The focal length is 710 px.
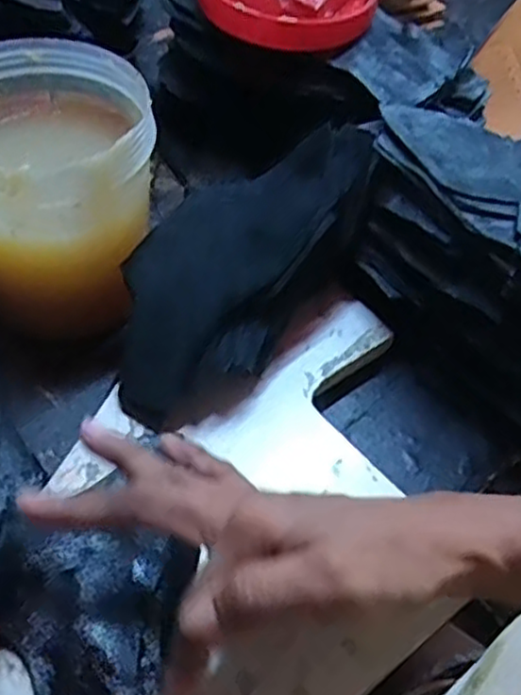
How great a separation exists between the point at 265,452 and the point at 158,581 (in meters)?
0.090

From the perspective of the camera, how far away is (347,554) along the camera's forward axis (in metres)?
0.244

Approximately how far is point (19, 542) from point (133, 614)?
6.2 centimetres

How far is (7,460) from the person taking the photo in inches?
14.80

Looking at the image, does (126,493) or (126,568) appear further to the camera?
(126,568)

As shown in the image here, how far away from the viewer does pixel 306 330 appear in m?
0.433

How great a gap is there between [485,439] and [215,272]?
0.605 ft

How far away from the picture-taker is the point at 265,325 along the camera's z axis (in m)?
0.379

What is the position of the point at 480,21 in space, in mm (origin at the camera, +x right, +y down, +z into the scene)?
(219, -324, 741)

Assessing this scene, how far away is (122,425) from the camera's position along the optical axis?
0.374m

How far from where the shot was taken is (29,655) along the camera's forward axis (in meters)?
0.293

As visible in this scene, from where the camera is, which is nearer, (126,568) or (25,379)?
(126,568)

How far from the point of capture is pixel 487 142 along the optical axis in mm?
424

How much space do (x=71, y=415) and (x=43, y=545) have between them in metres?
0.098

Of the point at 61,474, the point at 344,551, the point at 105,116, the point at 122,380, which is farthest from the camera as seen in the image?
the point at 105,116

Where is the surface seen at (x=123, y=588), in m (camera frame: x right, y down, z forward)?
(-0.062, 0.109, 0.314)

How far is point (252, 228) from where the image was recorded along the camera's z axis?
38.8cm

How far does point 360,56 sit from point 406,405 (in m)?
0.228

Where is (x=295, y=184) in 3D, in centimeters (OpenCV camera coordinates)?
(1.9, -9.0, 40.4)

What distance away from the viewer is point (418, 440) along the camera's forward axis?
414mm

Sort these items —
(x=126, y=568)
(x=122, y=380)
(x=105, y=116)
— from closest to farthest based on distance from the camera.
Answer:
(x=126, y=568), (x=122, y=380), (x=105, y=116)

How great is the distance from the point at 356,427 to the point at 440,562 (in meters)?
0.153

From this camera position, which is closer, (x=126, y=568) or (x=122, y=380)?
(x=126, y=568)
